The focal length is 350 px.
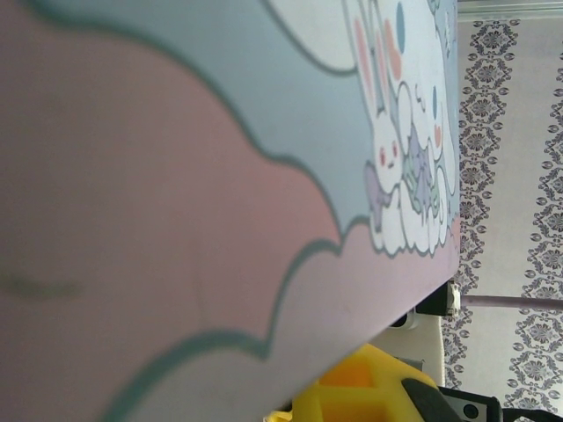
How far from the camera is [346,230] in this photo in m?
0.068

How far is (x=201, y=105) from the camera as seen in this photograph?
4.2cm

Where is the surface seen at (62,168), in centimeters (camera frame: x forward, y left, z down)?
(3.0, 1.9, -0.4)

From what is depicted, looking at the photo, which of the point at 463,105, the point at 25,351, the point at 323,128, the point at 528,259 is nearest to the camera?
the point at 25,351

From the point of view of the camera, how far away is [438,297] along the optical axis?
18.5 centimetres

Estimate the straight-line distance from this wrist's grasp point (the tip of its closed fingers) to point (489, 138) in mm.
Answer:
635

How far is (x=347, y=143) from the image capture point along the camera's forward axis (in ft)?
0.227

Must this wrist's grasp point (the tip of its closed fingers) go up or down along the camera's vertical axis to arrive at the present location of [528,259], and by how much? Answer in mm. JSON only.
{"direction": "down", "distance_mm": 40}

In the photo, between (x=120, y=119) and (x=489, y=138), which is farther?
(x=489, y=138)

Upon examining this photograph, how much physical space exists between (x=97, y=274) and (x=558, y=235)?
0.693 meters

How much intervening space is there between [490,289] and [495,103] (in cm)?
31.7

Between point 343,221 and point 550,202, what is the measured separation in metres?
0.646

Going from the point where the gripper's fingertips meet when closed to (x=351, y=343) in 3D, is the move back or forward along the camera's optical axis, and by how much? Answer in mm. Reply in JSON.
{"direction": "back", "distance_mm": 24}

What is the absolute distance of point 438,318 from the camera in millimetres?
185

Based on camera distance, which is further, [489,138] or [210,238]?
[489,138]

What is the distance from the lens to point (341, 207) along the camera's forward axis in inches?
2.65

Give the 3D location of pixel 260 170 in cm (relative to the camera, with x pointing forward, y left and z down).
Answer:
(5.0, 0.2, -0.6)

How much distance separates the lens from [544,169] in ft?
1.826

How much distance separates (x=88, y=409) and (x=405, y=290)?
0.086m

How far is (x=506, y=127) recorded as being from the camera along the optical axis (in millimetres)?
580

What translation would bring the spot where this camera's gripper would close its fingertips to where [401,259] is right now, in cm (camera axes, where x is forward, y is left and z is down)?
(0.2, -3.4, -2.2)

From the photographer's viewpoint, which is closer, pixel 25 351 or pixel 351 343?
pixel 25 351

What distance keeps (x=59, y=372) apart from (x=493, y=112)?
2.318ft

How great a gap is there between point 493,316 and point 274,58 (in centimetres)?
65.7

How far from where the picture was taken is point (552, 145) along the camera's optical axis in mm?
556

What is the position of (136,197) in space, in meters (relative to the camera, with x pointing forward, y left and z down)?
(0.036, 0.014, -0.002)

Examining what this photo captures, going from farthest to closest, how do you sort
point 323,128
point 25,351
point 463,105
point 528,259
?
1. point 463,105
2. point 528,259
3. point 323,128
4. point 25,351
